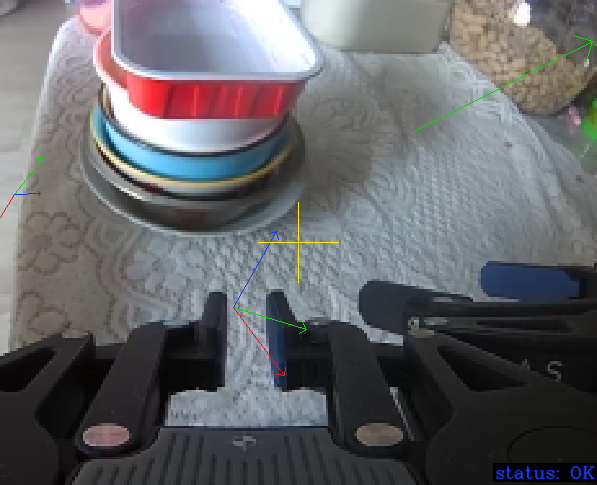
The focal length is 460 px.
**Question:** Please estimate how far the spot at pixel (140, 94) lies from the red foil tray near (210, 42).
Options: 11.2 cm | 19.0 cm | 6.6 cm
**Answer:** 11.2 cm

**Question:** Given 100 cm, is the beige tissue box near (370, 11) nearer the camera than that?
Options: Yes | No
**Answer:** Yes

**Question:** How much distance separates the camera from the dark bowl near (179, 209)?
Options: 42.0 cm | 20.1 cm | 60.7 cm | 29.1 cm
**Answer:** 29.1 cm

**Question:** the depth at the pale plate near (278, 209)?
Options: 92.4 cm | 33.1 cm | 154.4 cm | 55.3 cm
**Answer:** 33.1 cm

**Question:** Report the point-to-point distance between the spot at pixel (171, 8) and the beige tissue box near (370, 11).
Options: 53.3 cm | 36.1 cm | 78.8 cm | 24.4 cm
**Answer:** 36.1 cm

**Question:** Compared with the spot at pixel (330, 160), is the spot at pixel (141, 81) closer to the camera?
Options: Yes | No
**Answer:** Yes

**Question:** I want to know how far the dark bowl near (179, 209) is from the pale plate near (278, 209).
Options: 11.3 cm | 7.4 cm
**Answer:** 7.4 cm

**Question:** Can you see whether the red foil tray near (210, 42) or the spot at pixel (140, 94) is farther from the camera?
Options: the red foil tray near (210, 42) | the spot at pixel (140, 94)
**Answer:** the red foil tray near (210, 42)

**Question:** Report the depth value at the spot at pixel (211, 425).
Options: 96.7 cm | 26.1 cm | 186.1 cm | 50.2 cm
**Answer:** 26.1 cm

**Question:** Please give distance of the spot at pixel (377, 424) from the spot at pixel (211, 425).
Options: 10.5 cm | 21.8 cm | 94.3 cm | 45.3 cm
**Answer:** 21.8 cm

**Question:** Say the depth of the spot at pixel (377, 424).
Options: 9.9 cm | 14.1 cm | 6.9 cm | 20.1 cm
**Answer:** 6.9 cm

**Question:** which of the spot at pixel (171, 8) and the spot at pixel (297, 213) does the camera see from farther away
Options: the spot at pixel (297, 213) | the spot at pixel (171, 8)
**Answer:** the spot at pixel (297, 213)

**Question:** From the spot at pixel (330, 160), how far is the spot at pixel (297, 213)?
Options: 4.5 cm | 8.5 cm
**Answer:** 8.5 cm

